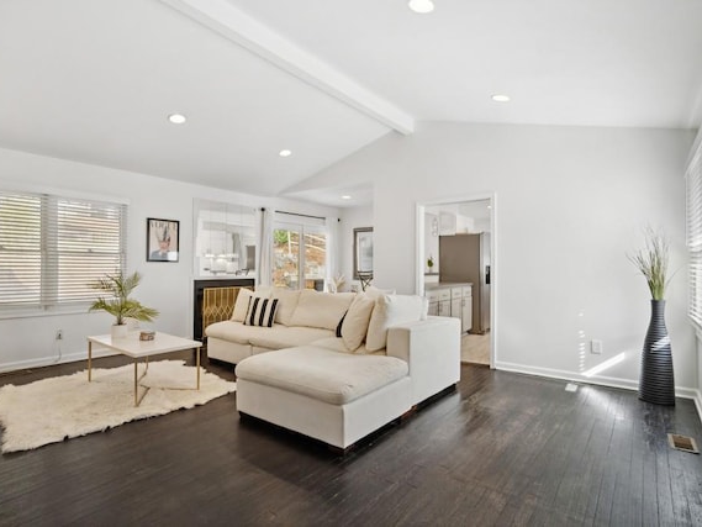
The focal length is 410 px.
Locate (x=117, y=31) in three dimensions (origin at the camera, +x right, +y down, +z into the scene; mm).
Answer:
(-1685, -1673, 2901)

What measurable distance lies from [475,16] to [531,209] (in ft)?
8.08

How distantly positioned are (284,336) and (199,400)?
1045mm

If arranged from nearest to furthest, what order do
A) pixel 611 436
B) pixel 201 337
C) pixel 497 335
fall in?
pixel 611 436 → pixel 497 335 → pixel 201 337

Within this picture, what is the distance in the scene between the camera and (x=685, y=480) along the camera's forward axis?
2247 millimetres

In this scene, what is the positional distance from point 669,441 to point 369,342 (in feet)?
6.74

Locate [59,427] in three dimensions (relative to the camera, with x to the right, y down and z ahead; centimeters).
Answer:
(-199, 112, 273)

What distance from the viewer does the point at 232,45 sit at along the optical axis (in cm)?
329

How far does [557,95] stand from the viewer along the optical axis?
3450 millimetres

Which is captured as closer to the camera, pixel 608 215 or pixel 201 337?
pixel 608 215

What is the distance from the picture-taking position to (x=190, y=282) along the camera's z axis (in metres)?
5.82

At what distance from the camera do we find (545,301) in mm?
4342

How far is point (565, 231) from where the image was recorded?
13.9ft

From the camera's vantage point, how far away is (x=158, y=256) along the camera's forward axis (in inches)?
214

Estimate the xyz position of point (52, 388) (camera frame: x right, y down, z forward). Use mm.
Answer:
(-2675, 1115, 3580)

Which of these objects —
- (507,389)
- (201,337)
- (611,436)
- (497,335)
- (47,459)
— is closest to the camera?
(47,459)

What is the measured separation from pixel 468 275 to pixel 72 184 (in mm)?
5771

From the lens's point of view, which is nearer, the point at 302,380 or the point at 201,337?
the point at 302,380

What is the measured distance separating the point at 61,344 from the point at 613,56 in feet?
19.0

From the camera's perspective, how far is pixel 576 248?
4166 mm

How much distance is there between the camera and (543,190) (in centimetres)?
436

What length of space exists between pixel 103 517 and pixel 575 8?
3.39m

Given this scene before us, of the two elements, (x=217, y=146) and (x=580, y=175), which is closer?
(x=580, y=175)
